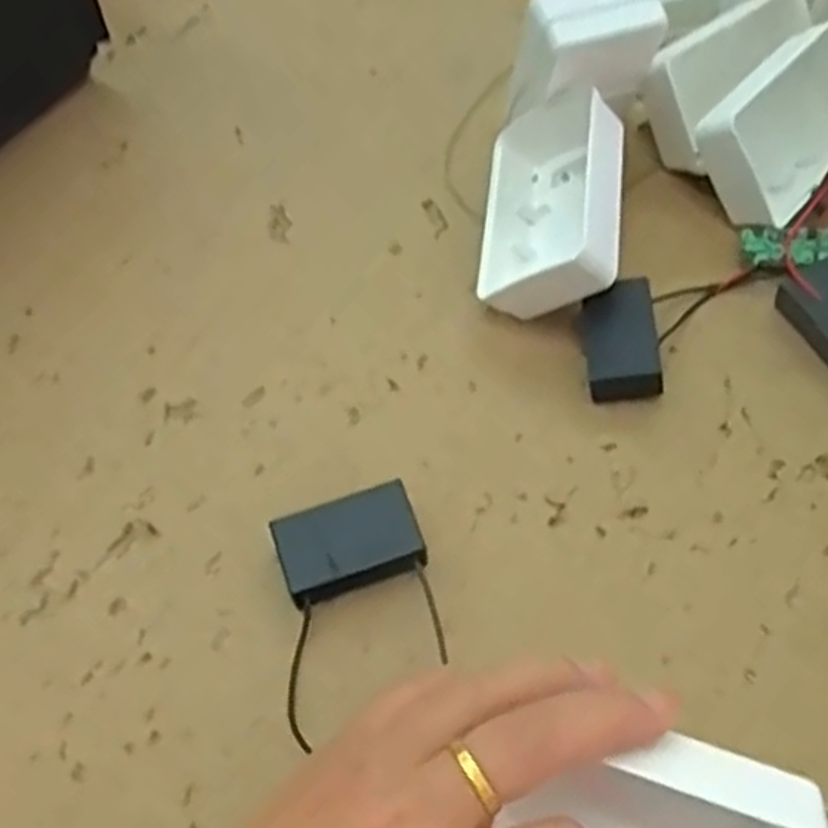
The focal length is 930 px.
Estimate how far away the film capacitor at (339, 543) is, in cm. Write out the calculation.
Endpoints: (281, 566), (416, 518)
Actual size ≈ 5.0 cm
Apparent size = √((416 − 281)² + (566 − 518)²) = 143 px
Distance from the camera = focal length × actual size ÷ apparent size = 930 × 5.0 ÷ 143 = 32.5 cm
